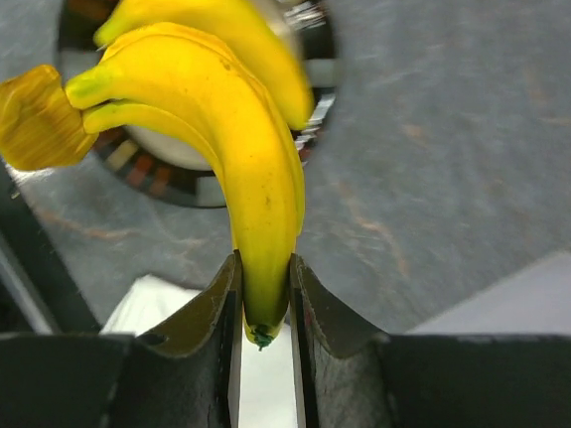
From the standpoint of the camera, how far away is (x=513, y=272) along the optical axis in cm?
56.8

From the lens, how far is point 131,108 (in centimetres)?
17.7

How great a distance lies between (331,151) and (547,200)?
13.89 inches

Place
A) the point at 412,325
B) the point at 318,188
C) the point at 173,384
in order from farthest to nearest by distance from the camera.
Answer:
the point at 412,325 → the point at 318,188 → the point at 173,384

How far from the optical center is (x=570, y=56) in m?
0.47

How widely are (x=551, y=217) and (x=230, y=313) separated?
0.60 meters

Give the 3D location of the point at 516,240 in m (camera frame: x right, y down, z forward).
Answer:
(0.322, 0.037, 0.548)

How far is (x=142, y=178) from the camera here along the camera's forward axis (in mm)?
312

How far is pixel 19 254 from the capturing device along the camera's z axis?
1.066 feet

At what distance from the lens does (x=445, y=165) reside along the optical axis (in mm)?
456

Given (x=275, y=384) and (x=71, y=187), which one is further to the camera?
(x=275, y=384)

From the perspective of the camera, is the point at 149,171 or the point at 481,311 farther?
the point at 481,311

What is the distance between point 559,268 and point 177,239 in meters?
0.58

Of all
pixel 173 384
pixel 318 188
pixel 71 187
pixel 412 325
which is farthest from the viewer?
pixel 412 325

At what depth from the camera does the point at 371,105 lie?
0.40 m

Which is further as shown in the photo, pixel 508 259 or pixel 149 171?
pixel 508 259

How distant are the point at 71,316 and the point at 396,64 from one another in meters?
0.40

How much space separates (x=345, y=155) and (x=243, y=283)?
0.28 meters

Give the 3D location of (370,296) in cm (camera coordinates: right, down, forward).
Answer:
(10.4, 10.1, 47.9)

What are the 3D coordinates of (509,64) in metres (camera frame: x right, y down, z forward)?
(0.254, -0.170, 0.444)

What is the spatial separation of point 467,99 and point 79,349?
481 millimetres

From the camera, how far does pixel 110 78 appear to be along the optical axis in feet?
0.55

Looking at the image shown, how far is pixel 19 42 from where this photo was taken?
0.27 meters
